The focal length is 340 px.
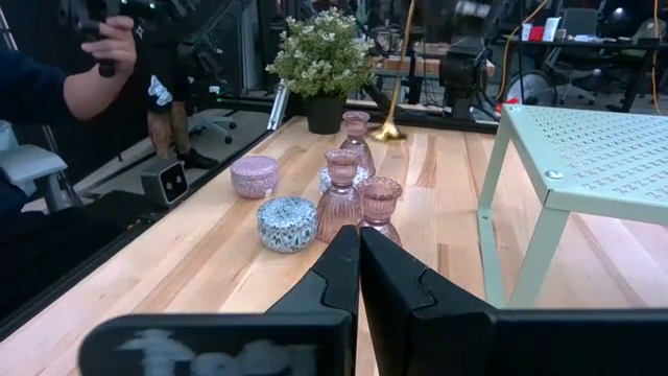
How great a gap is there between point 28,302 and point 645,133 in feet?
1.797

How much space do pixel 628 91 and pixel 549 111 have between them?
438.1cm

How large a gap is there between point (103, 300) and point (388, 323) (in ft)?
1.023

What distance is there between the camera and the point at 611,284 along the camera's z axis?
321 millimetres

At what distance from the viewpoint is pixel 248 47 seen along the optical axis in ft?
11.041

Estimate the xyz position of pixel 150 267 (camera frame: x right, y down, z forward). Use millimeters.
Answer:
(-178, 77, 331)

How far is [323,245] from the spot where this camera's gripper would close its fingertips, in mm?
265

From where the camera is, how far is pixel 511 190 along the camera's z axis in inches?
19.09

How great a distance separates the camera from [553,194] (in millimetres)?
198

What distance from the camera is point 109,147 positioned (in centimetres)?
264.0

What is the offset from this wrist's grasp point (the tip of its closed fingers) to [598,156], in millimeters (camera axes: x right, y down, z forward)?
(182, -42, 136)

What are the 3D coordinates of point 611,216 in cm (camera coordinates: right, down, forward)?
(16.0, 1.6, 19.4)

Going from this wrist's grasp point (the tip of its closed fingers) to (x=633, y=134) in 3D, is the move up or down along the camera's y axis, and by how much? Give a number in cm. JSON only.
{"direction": "up", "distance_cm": 6.5}

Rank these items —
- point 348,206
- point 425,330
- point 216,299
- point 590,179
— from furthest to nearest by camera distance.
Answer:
point 348,206
point 216,299
point 590,179
point 425,330

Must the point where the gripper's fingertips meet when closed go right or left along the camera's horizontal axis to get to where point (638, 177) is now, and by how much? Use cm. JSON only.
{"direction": "right", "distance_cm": 18.4}

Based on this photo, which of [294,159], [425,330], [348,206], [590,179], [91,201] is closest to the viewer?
[425,330]

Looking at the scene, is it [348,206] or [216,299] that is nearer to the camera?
[216,299]

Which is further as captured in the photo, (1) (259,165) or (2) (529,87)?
(2) (529,87)

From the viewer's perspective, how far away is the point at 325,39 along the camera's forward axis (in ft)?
1.863

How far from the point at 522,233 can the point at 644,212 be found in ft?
0.709

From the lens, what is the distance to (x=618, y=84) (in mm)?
3587

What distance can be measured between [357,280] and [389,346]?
18 millimetres

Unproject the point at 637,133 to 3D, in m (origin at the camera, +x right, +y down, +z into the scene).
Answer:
(0.262, -0.048, 0.290)

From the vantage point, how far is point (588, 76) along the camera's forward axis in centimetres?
361.7

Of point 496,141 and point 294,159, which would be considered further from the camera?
point 294,159

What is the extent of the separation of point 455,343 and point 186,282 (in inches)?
12.45

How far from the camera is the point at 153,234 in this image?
0.379 meters
